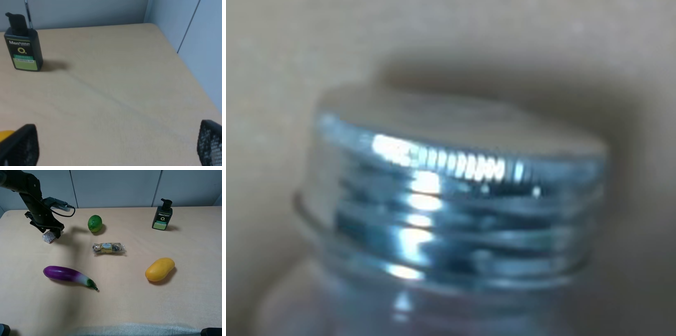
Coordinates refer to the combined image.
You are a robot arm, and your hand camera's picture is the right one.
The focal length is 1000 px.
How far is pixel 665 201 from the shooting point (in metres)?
0.11

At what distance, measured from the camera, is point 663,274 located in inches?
4.47

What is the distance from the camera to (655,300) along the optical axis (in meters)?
0.11

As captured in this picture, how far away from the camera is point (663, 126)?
111mm

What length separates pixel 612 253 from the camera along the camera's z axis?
0.11m
